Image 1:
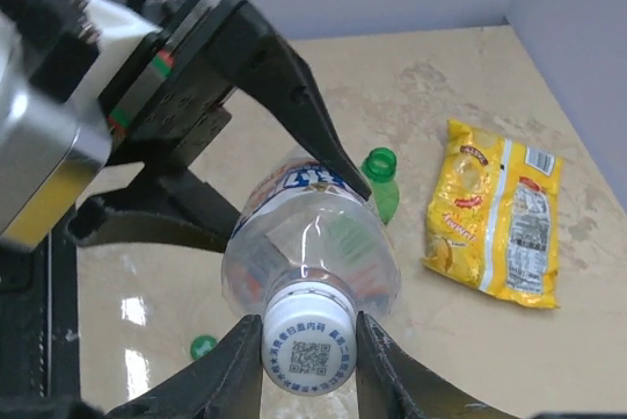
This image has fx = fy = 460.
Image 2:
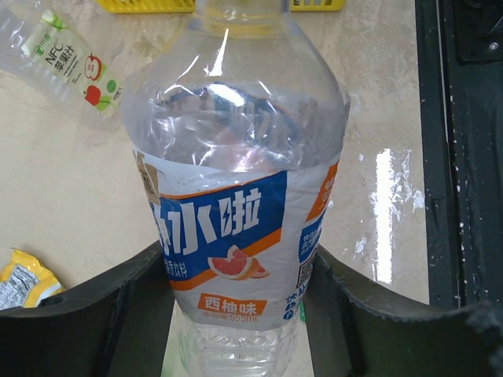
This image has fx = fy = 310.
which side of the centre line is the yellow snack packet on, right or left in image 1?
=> right
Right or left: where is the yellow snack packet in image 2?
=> left
